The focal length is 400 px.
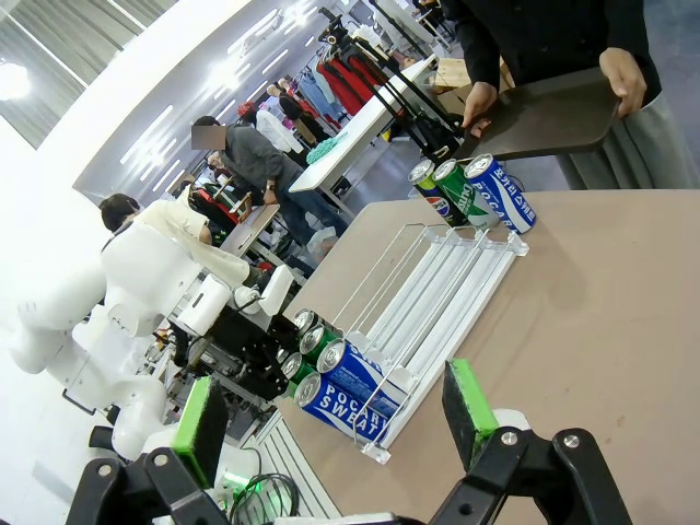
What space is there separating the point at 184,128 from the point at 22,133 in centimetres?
193.9

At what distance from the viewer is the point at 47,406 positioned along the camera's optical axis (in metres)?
2.706

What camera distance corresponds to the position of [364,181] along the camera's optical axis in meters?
4.344

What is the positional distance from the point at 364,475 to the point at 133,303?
39.2cm

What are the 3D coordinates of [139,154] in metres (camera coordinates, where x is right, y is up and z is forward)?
(-2.403, 1.337, 3.953)

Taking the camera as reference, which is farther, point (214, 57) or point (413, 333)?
point (214, 57)

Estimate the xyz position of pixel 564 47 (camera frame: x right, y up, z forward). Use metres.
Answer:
(0.503, 0.526, 0.729)

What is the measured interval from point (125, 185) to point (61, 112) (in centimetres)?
117.7

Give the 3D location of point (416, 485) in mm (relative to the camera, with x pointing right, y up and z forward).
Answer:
(81, -261, 435)

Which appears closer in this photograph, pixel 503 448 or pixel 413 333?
pixel 503 448

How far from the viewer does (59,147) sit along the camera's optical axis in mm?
3292

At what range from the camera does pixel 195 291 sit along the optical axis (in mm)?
466

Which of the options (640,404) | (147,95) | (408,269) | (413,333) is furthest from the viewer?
(147,95)

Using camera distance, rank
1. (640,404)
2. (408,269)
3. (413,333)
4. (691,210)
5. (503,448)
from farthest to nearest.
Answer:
(408,269), (413,333), (691,210), (640,404), (503,448)

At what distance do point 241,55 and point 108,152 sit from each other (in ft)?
6.319

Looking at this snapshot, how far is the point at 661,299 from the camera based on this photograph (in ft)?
1.093

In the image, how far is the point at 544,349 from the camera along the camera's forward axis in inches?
16.73

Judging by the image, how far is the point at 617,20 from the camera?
55.0 cm

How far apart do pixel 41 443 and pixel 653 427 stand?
4042 mm

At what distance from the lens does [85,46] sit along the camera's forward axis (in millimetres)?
3260

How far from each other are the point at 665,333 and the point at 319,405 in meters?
0.405

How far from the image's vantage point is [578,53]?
0.719m

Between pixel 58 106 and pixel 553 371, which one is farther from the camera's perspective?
pixel 58 106
